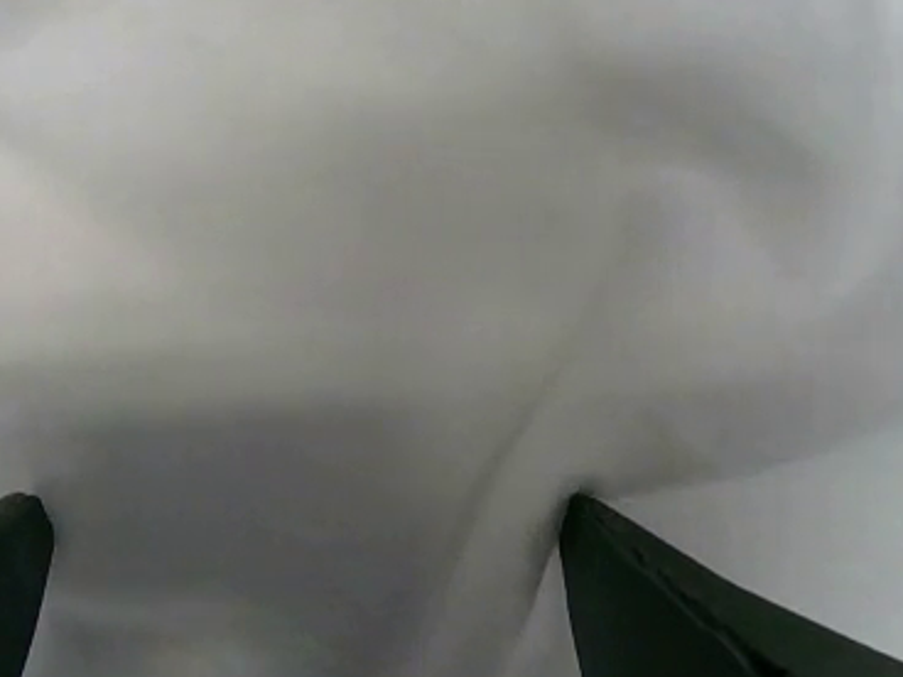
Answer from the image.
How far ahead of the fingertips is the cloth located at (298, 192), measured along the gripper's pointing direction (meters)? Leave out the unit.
0.031
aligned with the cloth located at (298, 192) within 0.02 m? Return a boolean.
False
